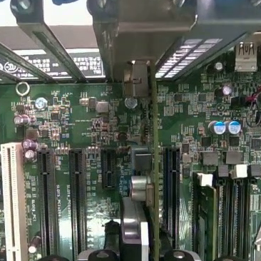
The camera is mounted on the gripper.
What distance separates the motherboard seen at column 106, row 122 from the camera? A rough figure will do.
From the lens, the motherboard seen at column 106, row 122 is about 0.18 m away.
the depth at the spot at pixel column 117, row 4? A rough figure will do.
Measured from the camera, the spot at pixel column 117, row 4 is 0.08 m away.
Tell me the distance between the spot at pixel column 179, row 223 and the spot at pixel column 26, row 133. A rough figure will do.
A straight line from the spot at pixel column 179, row 223 to the spot at pixel column 26, row 133 would be 0.12 m long.
Work out how far the spot at pixel column 179, row 223 is from the camera's viewpoint. A rough figure will do.
From where the picture was taken, the spot at pixel column 179, row 223 is about 0.19 m away.
i need the depth for the spot at pixel column 15, row 117
A rough figure will do.
The spot at pixel column 15, row 117 sits 0.17 m from the camera.
